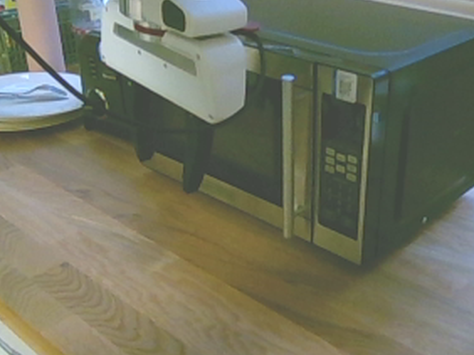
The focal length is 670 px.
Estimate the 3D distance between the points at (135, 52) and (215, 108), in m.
0.132
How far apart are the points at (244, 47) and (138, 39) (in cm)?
12.7
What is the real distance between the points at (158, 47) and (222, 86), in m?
0.093
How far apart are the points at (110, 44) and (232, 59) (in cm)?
18.1
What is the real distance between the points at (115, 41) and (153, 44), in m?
0.070
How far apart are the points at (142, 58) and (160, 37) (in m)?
0.053
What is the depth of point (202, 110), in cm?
60.9
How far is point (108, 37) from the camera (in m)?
0.695
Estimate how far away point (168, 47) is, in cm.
62.3
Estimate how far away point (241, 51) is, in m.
0.593
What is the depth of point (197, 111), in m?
0.617
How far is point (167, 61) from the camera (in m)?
0.628
